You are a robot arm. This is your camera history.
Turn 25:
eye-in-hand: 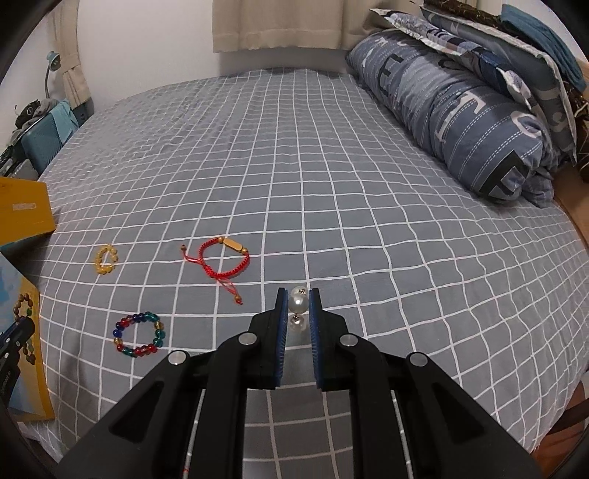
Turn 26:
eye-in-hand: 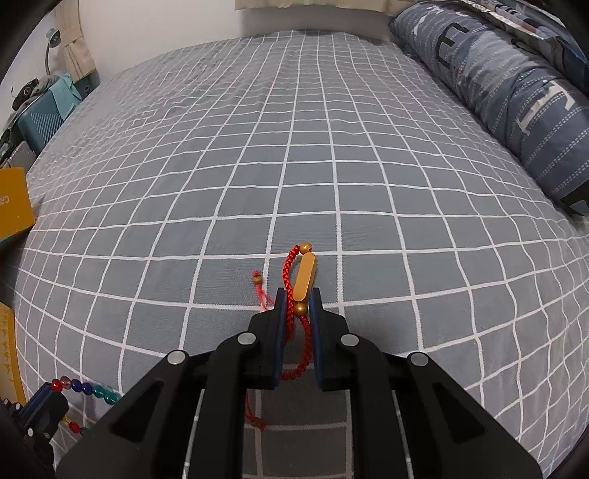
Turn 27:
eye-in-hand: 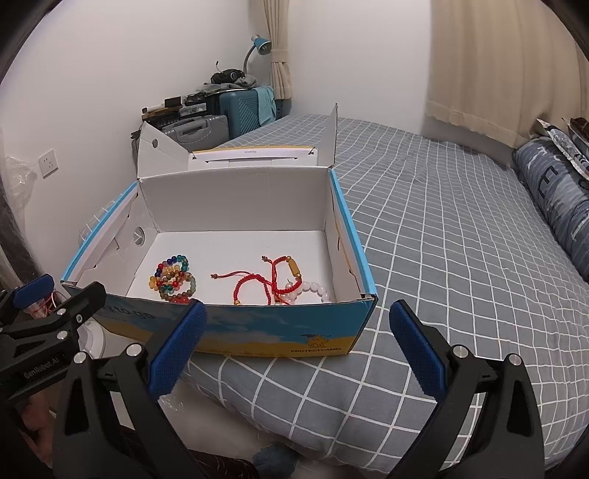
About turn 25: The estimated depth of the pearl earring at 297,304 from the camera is 0.124 m.
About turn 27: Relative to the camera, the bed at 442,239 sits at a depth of 0.405 m.
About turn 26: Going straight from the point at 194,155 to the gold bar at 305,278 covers 0.214 m.
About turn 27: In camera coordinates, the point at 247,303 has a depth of 0.285 m.
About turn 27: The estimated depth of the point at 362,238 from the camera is 0.396 m.
